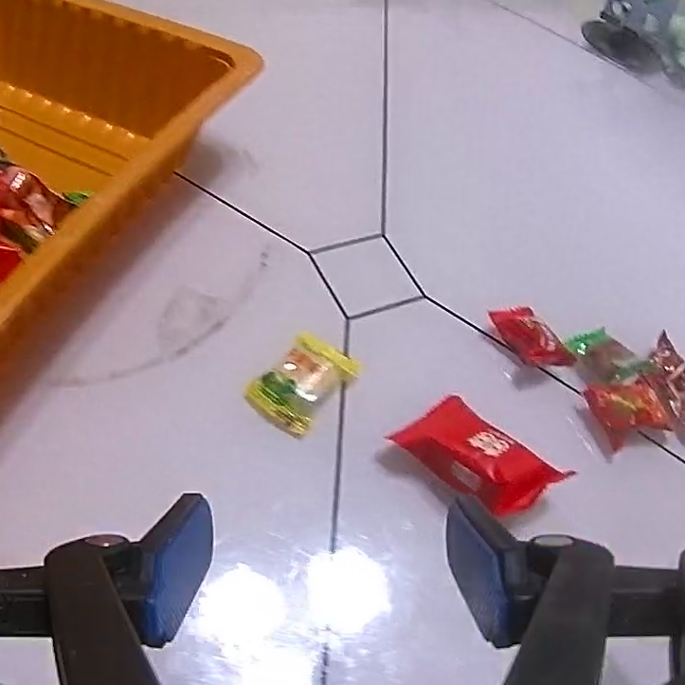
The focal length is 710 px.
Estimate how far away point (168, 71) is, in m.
0.359
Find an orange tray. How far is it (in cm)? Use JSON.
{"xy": [95, 94], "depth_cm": 38.4}
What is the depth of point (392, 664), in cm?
24.7
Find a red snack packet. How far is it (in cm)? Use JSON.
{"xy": [469, 454], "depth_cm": 27.3}
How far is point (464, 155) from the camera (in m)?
0.437
